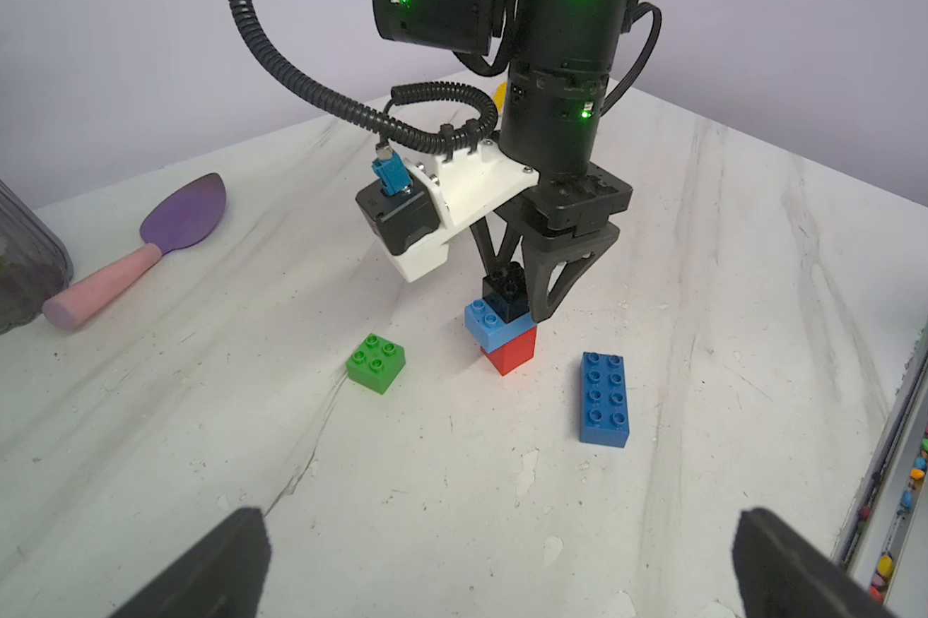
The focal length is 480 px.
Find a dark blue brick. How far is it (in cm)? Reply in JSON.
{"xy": [604, 399], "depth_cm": 35.6}
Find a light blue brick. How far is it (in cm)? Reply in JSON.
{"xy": [488, 322], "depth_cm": 34.7}
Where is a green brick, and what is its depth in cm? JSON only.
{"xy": [377, 362], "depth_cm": 36.6}
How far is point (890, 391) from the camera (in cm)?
40.0
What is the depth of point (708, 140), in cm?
71.1
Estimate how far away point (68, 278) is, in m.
0.417
